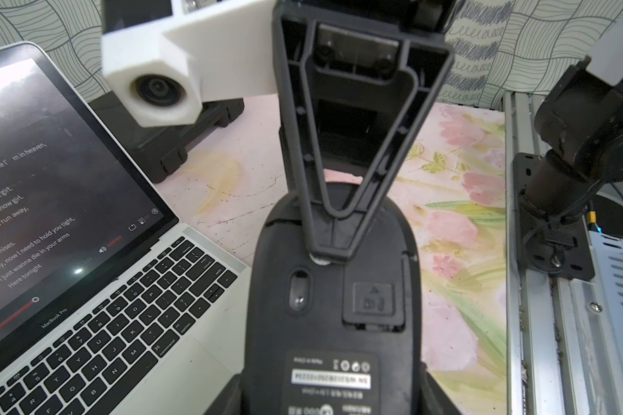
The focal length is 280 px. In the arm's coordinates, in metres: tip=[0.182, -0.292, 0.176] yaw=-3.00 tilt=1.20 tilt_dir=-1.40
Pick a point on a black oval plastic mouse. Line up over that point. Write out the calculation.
Black oval plastic mouse: pixel (333, 333)
Going straight down, the gripper lands at: (329, 387)
Offset right in the picture: about 0.003 m
Offset up in the picture: about 0.006 m
Picture right, in the arm's axes = (cos(yaw), sin(yaw)) = (cos(-3.00), sin(-3.00)) = (-0.990, -0.141)
Picture up, in the arm's axes = (-sin(yaw), cos(yaw)) = (0.141, -0.990)
Move = offset right * picture right + offset up * picture up = 0.003 * (-0.990, -0.141) + 0.006 * (0.141, -0.990) = (-0.002, -0.006) m
Target = tip + move = (0.182, -0.292) + (-0.002, -0.006) = (0.180, -0.298) m
Distance to move = sqrt((-0.002)^2 + (-0.006)^2) = 0.006 m
Lined up to begin with (within 0.02 m)? 0.006 < 0.02, so yes
